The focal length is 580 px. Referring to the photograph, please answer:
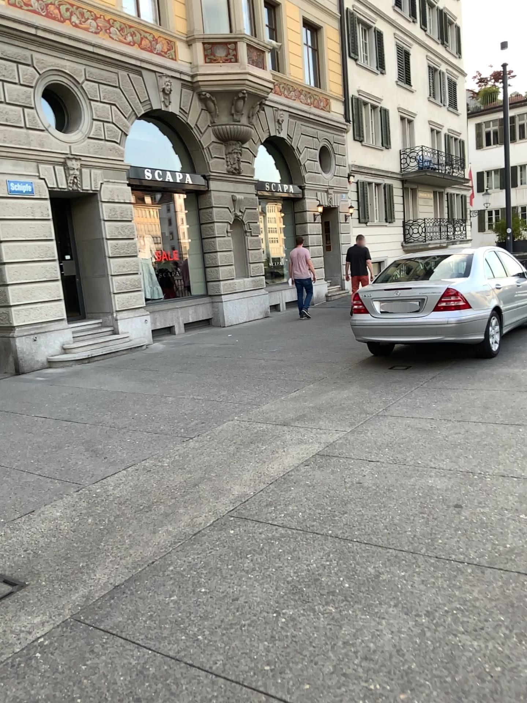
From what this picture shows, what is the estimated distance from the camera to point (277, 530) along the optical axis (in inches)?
127

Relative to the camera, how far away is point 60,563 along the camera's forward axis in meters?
3.11

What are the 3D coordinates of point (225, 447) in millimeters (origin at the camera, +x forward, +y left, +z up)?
(4723, 320, -794)

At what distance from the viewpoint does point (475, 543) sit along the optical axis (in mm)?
2850

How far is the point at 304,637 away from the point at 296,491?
1470 millimetres

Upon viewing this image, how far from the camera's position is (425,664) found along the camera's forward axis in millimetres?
2055

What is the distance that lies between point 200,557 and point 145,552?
0.33m

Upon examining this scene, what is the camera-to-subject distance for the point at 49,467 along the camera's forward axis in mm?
4523

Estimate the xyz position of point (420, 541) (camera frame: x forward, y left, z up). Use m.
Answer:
(2.93, -0.78, -0.96)

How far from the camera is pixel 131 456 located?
4.67m

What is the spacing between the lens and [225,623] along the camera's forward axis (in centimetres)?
241

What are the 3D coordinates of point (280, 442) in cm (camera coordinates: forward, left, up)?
(474, -13, -75)

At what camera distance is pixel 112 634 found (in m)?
2.42

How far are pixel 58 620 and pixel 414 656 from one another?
1.53m

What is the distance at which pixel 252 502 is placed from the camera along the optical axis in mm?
3627

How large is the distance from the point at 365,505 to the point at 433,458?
86 centimetres
